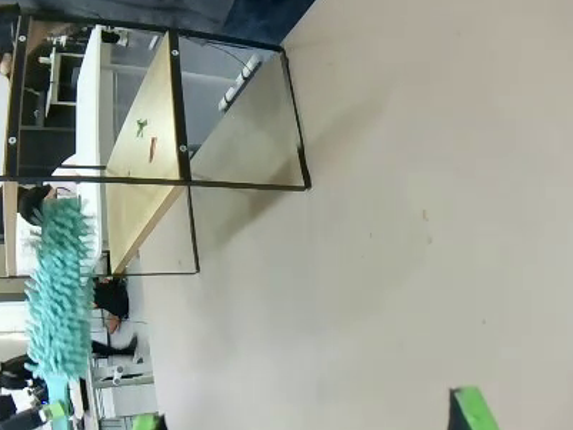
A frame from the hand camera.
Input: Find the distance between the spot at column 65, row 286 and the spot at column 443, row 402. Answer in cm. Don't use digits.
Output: fifty centimetres
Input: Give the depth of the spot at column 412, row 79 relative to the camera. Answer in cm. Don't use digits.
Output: forty-six centimetres
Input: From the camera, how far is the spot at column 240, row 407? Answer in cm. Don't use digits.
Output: seventy-seven centimetres
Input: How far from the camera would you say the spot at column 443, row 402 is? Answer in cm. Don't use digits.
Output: forty-two centimetres
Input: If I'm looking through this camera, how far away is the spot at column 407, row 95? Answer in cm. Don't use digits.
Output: forty-seven centimetres
